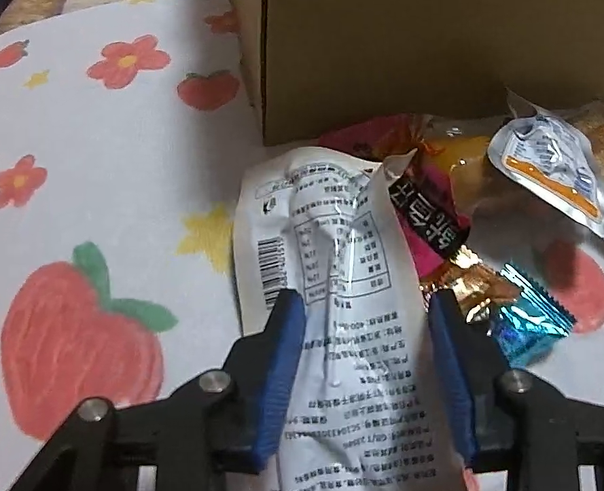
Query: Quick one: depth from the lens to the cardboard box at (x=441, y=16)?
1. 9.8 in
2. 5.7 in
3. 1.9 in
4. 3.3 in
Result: 2. 5.7 in
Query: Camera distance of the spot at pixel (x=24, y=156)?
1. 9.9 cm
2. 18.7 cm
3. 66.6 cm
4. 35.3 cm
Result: 2. 18.7 cm
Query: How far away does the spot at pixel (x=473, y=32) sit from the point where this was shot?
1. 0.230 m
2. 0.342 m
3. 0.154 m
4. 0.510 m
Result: 3. 0.154 m
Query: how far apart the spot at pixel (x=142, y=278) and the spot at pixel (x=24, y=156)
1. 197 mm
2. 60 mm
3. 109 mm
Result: 3. 109 mm
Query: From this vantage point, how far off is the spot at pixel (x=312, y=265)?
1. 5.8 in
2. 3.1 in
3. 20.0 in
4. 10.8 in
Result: 1. 5.8 in
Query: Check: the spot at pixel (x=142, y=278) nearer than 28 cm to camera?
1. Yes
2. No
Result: 1. Yes
